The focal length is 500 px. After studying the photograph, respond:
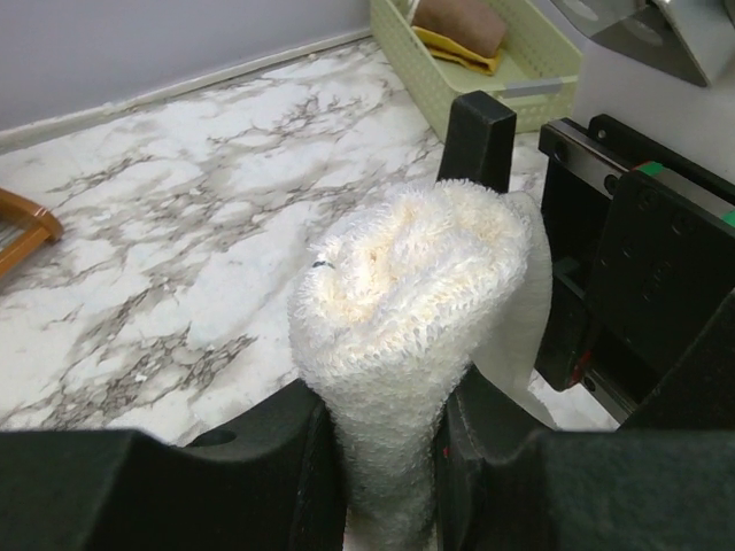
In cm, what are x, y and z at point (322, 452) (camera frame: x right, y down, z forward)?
(-0.7, 3.0, 8.4)

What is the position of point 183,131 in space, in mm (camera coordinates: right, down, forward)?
(-204, -161, 582)

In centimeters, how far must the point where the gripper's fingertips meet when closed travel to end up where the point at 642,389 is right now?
8.3

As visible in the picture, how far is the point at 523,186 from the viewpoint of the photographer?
57.8cm

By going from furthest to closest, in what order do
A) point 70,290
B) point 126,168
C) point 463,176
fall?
point 126,168 → point 70,290 → point 463,176

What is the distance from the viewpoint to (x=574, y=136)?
139mm

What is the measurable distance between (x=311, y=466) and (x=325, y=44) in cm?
73.3

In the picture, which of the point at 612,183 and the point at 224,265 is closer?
the point at 612,183

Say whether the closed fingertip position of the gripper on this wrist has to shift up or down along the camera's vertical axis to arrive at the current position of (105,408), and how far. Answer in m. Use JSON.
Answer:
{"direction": "down", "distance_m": 0.080}

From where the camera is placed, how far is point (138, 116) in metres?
0.589

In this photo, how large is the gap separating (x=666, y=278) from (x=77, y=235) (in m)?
0.504

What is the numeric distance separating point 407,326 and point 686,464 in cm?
6.0

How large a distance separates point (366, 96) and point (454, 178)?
534mm

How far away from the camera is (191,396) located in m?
0.402

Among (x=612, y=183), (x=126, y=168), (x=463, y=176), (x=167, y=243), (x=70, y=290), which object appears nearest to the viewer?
(x=612, y=183)

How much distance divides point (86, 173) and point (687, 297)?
563 millimetres

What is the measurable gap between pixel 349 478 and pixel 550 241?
0.344 ft

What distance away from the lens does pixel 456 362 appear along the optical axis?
96 mm

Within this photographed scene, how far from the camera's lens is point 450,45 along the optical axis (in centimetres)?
68.9

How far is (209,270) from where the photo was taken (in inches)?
18.63

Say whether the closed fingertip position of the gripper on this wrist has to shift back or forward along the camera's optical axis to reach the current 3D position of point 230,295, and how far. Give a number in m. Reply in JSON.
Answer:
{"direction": "forward", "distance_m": 0.310}

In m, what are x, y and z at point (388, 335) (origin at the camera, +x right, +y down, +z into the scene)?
(0.004, 0.011, 0.089)

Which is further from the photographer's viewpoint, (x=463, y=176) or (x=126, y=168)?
(x=126, y=168)

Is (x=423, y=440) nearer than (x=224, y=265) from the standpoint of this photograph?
Yes

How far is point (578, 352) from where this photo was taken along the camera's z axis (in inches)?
6.37

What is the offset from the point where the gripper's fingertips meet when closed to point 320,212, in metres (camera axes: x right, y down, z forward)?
(-0.056, -0.085, 0.377)

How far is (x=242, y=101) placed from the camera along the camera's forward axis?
62.3 centimetres
